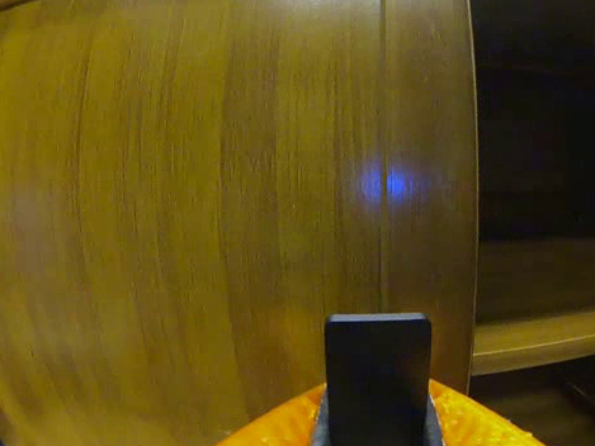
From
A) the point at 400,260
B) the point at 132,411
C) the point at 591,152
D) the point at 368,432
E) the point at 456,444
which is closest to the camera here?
the point at 456,444

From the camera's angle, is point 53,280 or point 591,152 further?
point 591,152

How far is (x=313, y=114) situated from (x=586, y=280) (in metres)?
0.231

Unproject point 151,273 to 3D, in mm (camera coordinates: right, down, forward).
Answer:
(-58, 22, 152)

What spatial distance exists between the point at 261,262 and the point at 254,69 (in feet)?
0.261

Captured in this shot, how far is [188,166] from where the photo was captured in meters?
0.145

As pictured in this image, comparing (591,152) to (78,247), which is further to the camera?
(591,152)

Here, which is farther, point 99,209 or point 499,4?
point 499,4

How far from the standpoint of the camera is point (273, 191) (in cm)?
14.3

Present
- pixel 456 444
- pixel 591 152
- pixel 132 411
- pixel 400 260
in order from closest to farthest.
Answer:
pixel 456 444 → pixel 400 260 → pixel 132 411 → pixel 591 152

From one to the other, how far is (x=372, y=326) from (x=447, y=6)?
5.18 inches

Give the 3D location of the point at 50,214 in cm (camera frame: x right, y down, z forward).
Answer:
(-11.0, -0.3, 15.4)

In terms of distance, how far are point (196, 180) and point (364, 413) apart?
107 millimetres

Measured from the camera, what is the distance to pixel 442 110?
13.1 cm

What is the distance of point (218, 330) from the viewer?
152mm

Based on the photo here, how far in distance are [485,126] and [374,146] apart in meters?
0.428

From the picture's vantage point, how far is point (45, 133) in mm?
149

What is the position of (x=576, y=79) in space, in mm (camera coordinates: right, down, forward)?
(374, -228, 427)

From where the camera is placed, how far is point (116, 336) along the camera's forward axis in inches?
6.25

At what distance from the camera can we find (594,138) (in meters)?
0.414

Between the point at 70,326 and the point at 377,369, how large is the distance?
0.452 feet

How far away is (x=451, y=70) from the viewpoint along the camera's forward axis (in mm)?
128

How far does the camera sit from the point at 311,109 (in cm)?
13.7
